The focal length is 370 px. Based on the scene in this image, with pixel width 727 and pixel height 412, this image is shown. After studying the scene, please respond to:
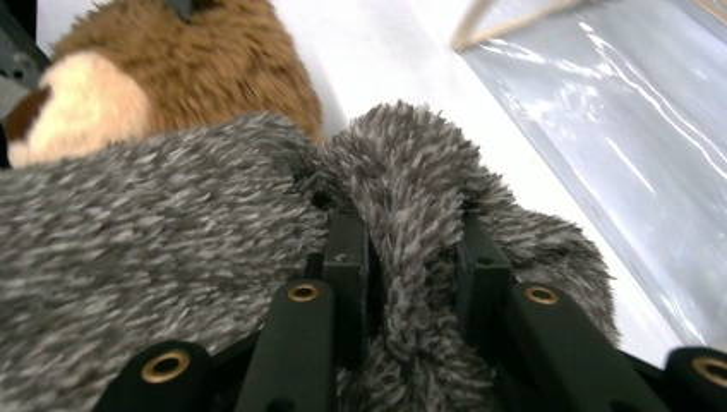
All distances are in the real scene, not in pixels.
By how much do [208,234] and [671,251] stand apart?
22.8cm

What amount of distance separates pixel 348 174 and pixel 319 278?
30mm

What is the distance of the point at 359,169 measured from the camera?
0.097 meters

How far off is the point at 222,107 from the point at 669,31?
33.1cm

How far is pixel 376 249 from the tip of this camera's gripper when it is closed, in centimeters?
2.8

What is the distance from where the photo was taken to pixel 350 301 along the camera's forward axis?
7.4cm

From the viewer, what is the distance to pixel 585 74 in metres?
0.263

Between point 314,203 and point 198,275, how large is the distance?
0.121 feet

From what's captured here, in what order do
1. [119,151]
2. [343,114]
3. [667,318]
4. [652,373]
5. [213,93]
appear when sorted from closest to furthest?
[652,373]
[119,151]
[213,93]
[667,318]
[343,114]

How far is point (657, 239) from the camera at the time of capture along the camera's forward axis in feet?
0.658

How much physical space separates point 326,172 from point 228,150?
0.027 metres

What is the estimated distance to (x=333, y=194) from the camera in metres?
0.101

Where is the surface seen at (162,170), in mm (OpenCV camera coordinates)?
(-50, -9, 92)

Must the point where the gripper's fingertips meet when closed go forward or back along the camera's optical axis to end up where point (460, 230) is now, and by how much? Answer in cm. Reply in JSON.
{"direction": "back", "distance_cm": 2.6}

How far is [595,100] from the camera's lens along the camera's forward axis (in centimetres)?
25.1

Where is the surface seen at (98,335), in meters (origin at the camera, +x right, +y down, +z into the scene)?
(-0.054, 0.027, 0.076)

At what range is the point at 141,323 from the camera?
0.079 m

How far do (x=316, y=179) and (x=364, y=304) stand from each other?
0.046m

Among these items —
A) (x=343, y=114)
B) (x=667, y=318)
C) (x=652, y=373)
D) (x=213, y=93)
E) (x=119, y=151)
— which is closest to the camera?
(x=652, y=373)

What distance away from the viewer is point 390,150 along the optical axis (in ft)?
0.320

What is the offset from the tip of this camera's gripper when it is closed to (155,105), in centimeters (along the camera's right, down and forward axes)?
(-8.2, -4.2, 1.8)

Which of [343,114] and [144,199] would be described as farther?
[343,114]

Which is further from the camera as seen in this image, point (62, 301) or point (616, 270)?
point (616, 270)

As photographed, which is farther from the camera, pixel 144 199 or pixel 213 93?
pixel 213 93

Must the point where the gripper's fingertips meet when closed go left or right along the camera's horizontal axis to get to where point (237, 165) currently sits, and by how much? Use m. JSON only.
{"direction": "left", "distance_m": 0.042}

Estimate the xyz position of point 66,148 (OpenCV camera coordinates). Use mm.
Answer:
(-97, -19, 120)

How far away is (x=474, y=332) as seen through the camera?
0.077 meters
